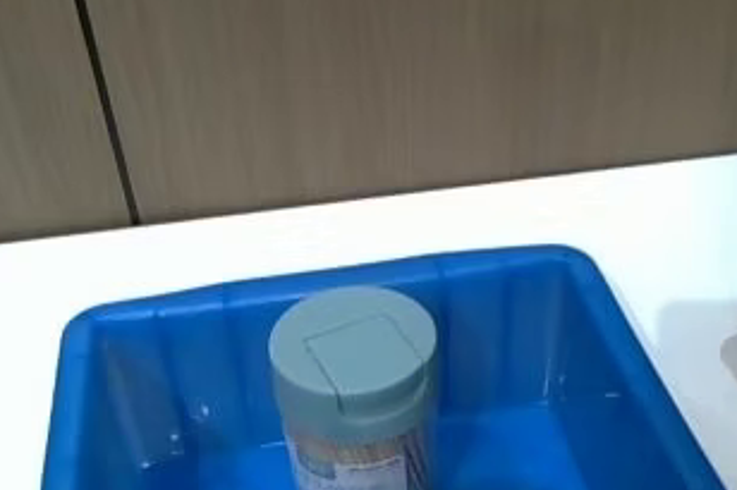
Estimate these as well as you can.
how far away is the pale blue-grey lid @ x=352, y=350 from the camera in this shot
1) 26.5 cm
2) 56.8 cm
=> 1
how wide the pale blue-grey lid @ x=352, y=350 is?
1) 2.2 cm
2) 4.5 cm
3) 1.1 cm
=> 2
